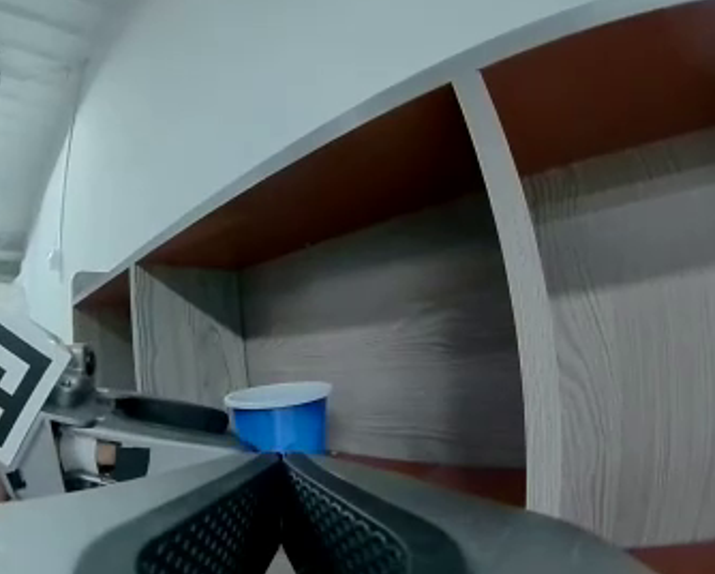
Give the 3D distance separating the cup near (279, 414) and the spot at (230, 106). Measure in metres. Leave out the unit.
0.448
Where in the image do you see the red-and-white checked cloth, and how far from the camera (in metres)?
can't see any red-and-white checked cloth
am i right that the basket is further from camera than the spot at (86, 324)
can't see any basket
